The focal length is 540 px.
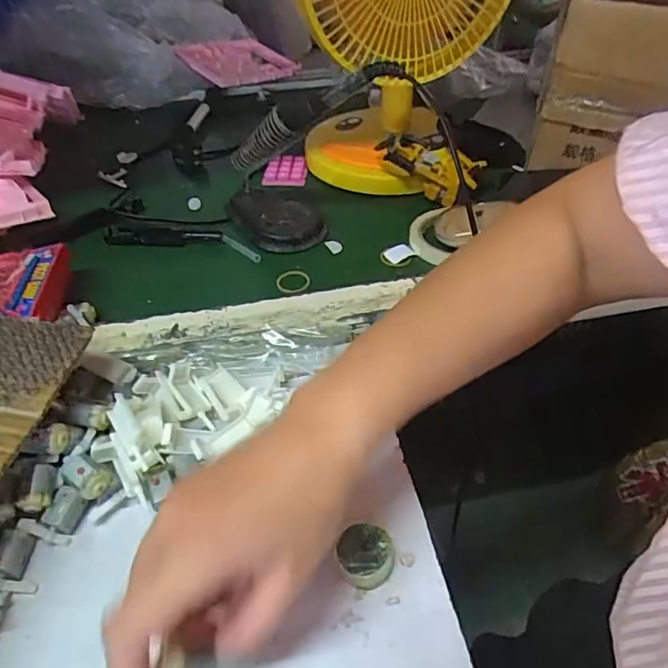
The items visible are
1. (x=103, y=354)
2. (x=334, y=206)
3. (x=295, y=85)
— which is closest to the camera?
(x=103, y=354)

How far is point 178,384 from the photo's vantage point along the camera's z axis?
0.400 metres

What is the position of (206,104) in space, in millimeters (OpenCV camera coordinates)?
(-186, -336, 796)

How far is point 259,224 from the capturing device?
54.8cm

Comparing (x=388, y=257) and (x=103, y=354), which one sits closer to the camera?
(x=103, y=354)

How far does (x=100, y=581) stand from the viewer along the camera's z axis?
0.312 metres

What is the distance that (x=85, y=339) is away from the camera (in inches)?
14.61

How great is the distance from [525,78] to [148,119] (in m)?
0.562

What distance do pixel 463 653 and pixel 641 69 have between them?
50.7 centimetres

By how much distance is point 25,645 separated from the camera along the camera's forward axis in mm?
297

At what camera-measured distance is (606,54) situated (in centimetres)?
49.1

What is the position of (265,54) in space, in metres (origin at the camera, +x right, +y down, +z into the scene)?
(-0.111, -0.455, 0.885)

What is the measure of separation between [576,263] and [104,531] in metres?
0.329

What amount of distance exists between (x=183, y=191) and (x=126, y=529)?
0.408 m

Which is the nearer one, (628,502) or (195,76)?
(195,76)

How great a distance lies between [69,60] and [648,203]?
2.734 feet

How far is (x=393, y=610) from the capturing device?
304mm

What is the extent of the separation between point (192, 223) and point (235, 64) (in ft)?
1.361

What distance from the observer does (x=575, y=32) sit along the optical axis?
1.604 feet

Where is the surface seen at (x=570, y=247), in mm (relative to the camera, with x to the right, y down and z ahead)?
(135, -50, 311)

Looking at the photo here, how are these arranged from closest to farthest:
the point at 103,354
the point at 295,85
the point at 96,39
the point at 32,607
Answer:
1. the point at 32,607
2. the point at 103,354
3. the point at 96,39
4. the point at 295,85

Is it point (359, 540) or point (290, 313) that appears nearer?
point (359, 540)

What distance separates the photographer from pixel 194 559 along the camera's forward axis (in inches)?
8.86
